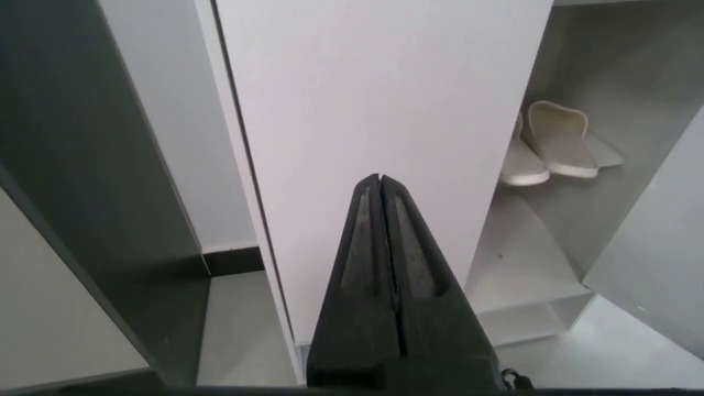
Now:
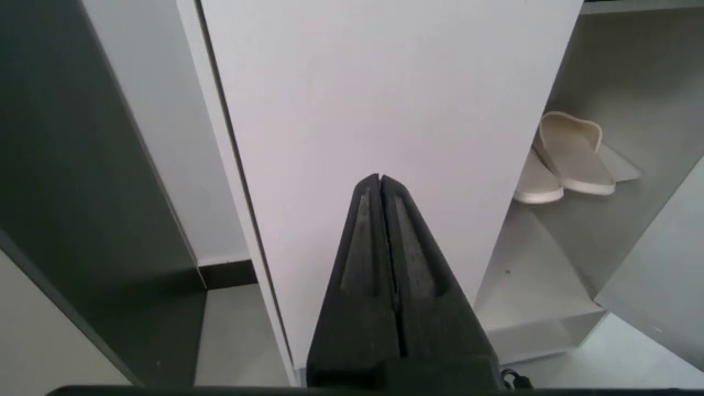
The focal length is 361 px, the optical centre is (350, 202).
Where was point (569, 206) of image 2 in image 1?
[556, 190]
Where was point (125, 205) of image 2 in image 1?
[135, 189]
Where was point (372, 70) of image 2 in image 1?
[364, 55]
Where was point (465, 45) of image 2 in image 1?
[449, 32]
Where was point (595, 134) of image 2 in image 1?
[581, 123]
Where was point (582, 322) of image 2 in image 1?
[571, 305]
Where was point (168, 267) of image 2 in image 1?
[175, 252]
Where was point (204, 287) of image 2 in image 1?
[208, 274]
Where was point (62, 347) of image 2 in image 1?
[79, 319]
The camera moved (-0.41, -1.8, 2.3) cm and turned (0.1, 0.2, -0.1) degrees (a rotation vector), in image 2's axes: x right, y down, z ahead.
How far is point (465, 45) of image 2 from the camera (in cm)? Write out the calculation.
Match in image 1: (449, 32)
Lens distortion: small
With the camera's turn undone = (449, 32) rotated by (-0.1, -0.2, 0.1) degrees = (448, 33)
Shift in x = 448 - 465 = -17 px
Pixels from centre = 448 - 350 = 98 px
Depth = (focal length * move right - pixels from centre * move ahead) / shift = (361 * (-0.41) - 98 * 2.3) / (-17) = (-148.01 - 225.4) / (-17) = -373.41 / (-17) = 22.0 cm
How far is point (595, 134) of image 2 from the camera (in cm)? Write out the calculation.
Match in image 1: (581, 123)
Lens distortion: small
With the camera's turn undone = (581, 123) rotated by (-0.1, -0.2, 0.1) degrees = (579, 124)
Shift in x = 579 - 595 = -16 px
Pixels from centre = 579 - 350 = 229 px
Depth = (focal length * move right - pixels from centre * move ahead) / shift = (361 * (-0.41) - 229 * 2.3) / (-16) = (-148.01 - 526.7) / (-16) = -674.71 / (-16) = 42.2 cm
